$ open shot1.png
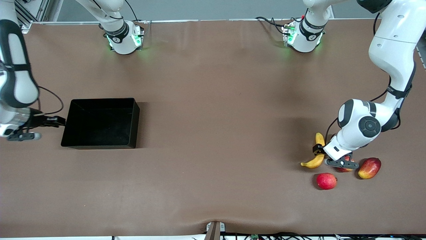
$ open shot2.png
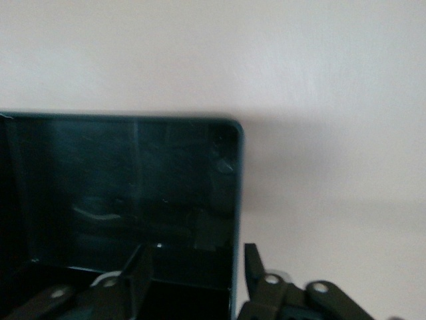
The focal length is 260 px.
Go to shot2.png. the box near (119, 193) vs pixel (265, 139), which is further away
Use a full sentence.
Out of the box near (119, 193) and pixel (265, 139), the one further from the camera is the box near (119, 193).
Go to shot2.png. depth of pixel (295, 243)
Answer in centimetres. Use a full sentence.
Pixel (295, 243) lies at roughly 31.2 centimetres from the camera.
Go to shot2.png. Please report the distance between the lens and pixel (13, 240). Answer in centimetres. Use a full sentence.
Pixel (13, 240) sits 35.7 centimetres from the camera.
